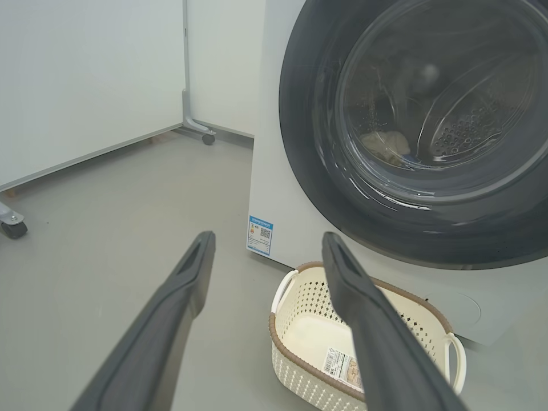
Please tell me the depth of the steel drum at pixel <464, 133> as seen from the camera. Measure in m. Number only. 0.462
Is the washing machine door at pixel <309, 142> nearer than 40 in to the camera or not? Yes
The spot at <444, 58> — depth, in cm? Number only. 42.3
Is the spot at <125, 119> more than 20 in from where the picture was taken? Yes
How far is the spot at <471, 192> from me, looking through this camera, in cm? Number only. 46.8
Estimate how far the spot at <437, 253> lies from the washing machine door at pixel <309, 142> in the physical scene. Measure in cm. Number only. 29.6
